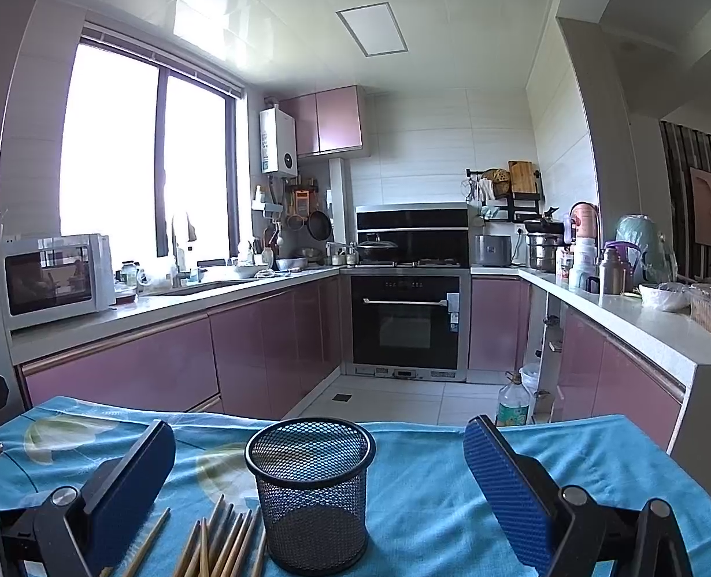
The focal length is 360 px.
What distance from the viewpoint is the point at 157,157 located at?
5.576ft

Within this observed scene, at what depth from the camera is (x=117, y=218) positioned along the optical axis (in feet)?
4.795

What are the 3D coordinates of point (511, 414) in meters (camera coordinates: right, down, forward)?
(0.774, 0.586, 1.531)

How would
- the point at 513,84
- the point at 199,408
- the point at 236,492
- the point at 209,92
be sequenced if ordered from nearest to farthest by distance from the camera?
the point at 236,492 < the point at 199,408 < the point at 209,92 < the point at 513,84

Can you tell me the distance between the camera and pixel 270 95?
2625 mm

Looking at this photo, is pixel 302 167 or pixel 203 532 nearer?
pixel 203 532

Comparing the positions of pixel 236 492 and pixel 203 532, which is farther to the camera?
pixel 236 492

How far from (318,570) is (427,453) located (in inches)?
7.66

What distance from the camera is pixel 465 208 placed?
2.610 m

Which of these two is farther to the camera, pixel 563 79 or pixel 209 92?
pixel 209 92

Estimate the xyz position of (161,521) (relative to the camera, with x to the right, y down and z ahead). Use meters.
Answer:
(-0.167, 0.203, 0.228)

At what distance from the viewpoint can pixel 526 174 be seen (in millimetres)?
2490

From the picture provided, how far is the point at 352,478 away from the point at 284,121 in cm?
285.2

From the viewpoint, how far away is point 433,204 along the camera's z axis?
268.9 cm

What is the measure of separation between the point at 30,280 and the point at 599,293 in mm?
1784

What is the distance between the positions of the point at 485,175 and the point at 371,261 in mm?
1151

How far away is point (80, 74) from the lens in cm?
108.3

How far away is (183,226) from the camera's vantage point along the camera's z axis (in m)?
1.538

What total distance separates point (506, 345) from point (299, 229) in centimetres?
184.2

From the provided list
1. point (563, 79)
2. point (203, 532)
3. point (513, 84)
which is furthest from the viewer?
point (513, 84)

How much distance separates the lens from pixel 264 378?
61.14 inches

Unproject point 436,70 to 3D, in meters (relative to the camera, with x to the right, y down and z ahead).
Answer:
(0.644, -1.652, 2.279)

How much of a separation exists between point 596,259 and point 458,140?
5.574 ft
